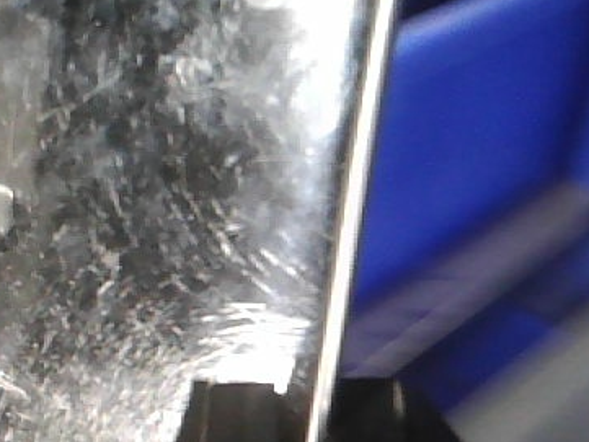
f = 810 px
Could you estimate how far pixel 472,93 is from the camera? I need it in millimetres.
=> approximately 398mm
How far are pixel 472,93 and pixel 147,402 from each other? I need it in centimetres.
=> approximately 29.5cm
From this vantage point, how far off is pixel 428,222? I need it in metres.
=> approximately 0.433m
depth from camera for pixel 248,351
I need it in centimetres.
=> approximately 13.2cm
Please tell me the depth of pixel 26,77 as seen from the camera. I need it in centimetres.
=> approximately 16.4cm
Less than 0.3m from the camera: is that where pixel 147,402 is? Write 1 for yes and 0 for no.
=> 1
